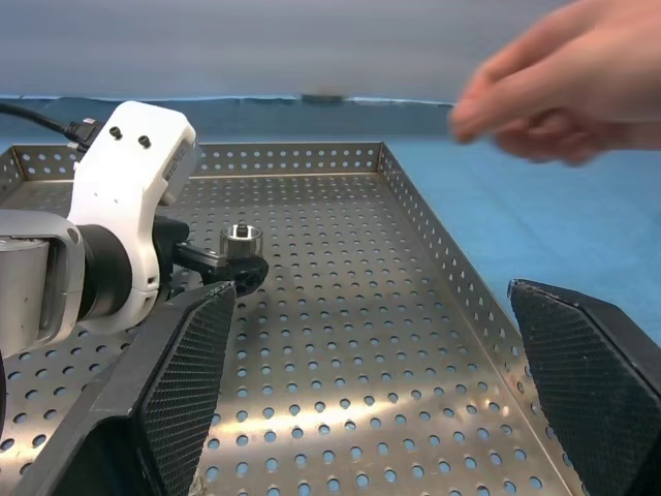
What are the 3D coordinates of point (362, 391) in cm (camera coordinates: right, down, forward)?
(2.4, 9.3, 26.2)

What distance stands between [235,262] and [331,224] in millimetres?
171

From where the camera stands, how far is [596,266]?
39.6cm

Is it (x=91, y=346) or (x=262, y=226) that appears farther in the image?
(x=262, y=226)

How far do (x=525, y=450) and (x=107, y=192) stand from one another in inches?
10.54

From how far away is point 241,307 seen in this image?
322mm

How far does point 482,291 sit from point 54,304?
10.28 inches

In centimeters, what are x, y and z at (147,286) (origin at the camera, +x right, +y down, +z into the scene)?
(-9.0, 2.1, 20.9)

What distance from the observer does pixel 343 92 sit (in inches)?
26.57

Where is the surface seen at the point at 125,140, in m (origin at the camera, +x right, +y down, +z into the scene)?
(-0.100, -0.053, 0.205)

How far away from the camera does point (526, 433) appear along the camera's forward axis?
241mm

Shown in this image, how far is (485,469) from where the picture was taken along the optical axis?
0.224m

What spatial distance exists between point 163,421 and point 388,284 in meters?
0.302

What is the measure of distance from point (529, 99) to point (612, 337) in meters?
0.140

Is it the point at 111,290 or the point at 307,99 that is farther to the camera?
the point at 307,99

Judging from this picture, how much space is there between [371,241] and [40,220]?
300 mm

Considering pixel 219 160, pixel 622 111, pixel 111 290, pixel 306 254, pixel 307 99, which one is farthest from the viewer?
pixel 307 99

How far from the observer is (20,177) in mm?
431

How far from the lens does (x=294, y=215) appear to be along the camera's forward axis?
44.1 cm

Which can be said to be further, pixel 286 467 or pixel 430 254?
pixel 430 254

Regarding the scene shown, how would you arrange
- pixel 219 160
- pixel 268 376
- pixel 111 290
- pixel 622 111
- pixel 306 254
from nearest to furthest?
1. pixel 622 111
2. pixel 111 290
3. pixel 268 376
4. pixel 306 254
5. pixel 219 160

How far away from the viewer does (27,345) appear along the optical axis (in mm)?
156

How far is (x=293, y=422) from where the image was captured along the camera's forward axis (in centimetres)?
24.0
